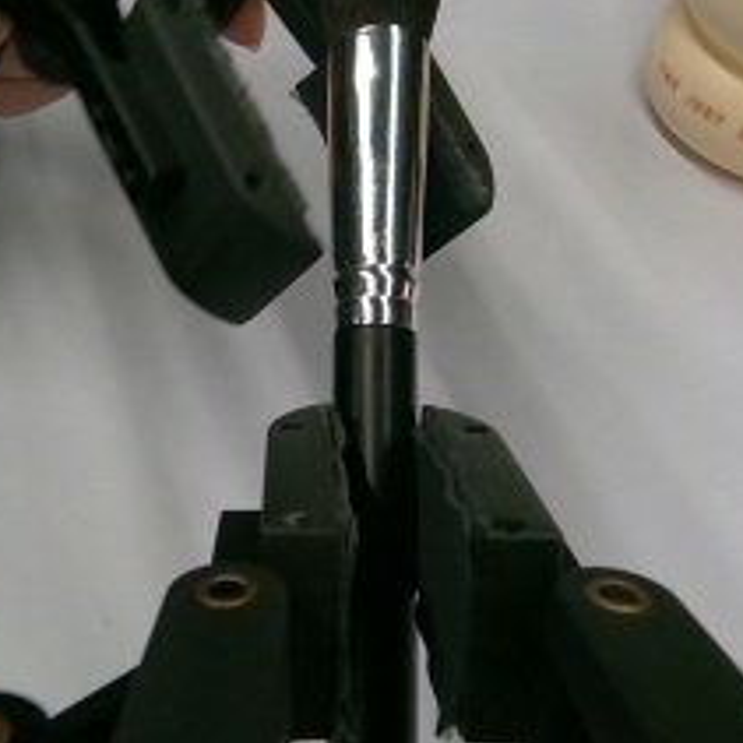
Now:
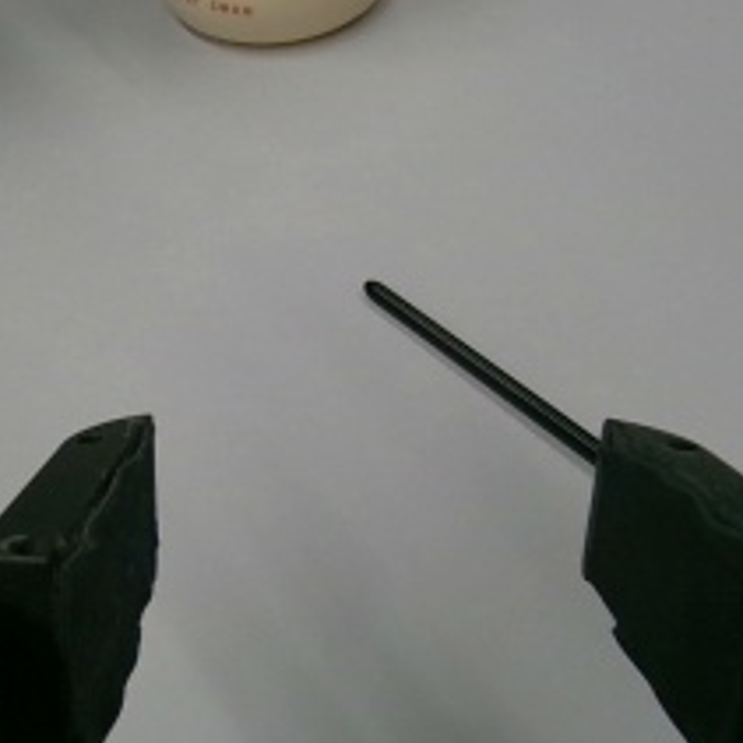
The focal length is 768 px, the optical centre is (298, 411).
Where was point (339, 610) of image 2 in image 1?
out of view
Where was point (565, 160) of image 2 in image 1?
out of view
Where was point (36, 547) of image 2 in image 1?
on the gripper
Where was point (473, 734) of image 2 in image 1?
out of view
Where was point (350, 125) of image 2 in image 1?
out of view
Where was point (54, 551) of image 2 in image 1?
on the gripper
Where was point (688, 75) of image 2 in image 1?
out of view
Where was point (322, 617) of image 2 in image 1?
out of view
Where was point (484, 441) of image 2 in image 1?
out of view
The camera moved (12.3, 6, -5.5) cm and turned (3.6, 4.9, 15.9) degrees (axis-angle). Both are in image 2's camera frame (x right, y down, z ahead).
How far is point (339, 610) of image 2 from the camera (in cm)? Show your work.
In image 1: out of view, so can't triangulate
Depth by eye ≈ 18.4 cm
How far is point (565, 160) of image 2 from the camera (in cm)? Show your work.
In image 1: out of view, so can't triangulate
Depth by eye ≈ 26.5 cm
